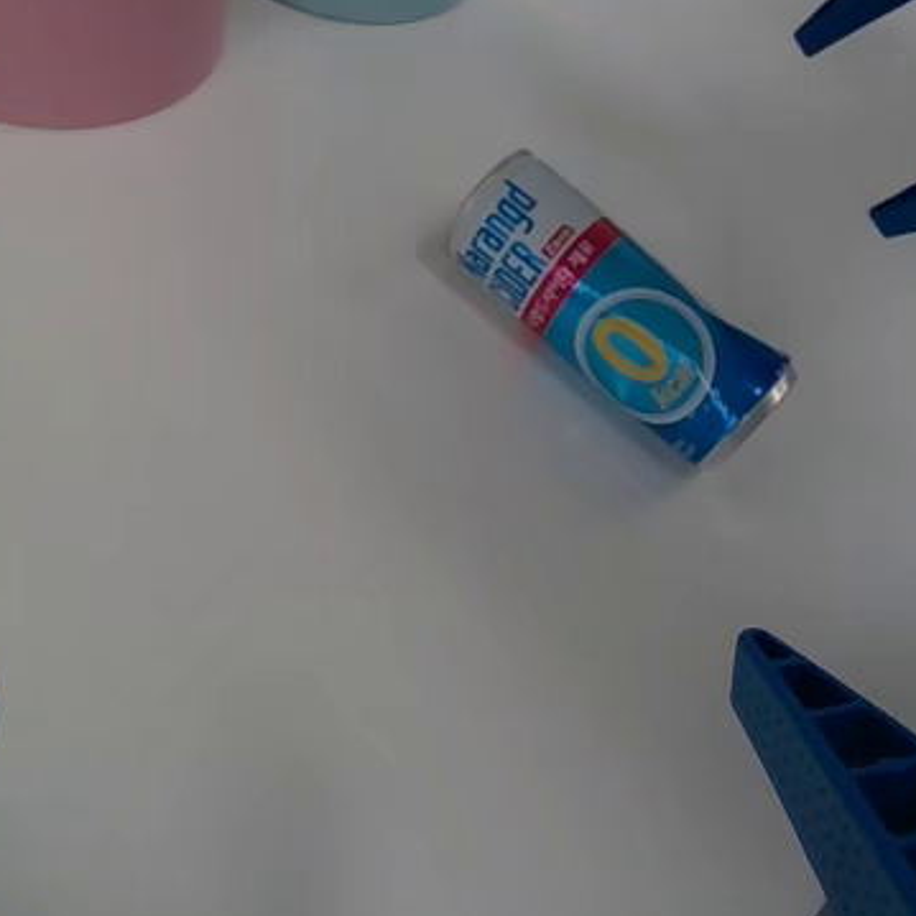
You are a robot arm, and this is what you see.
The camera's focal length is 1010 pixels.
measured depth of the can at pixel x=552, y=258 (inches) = 14.1
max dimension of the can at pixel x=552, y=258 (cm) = 13.0
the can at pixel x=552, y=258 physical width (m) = 0.048
